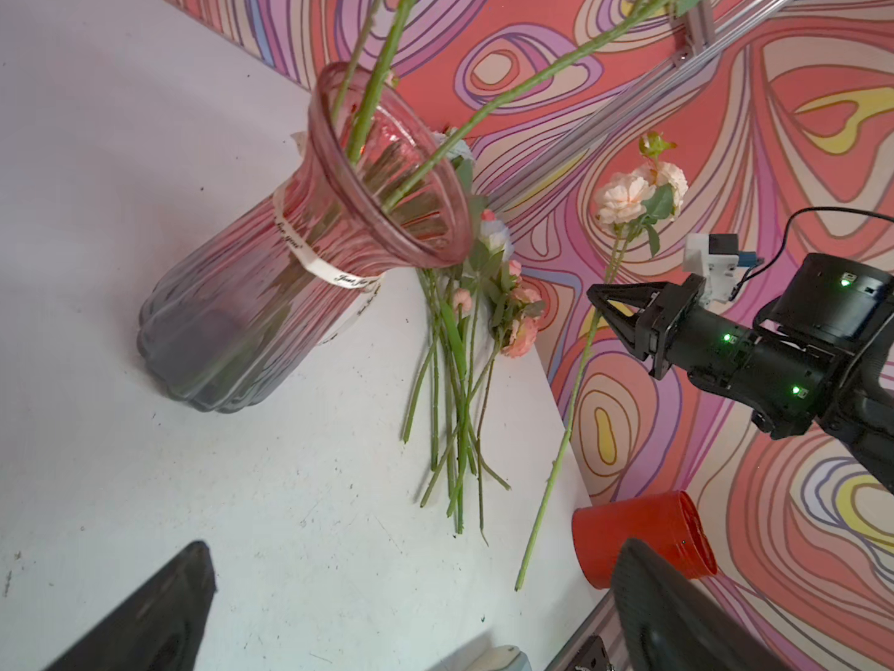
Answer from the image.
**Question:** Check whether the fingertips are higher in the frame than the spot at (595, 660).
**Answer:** Yes.

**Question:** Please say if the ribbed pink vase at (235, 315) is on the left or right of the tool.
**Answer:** Going by the photo, left.

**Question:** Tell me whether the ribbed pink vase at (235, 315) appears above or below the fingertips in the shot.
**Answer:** In the shot, the ribbed pink vase at (235, 315) is above the fingertips.

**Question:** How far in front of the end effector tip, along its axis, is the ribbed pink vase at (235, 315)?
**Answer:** 14.6 cm along the approach axis.

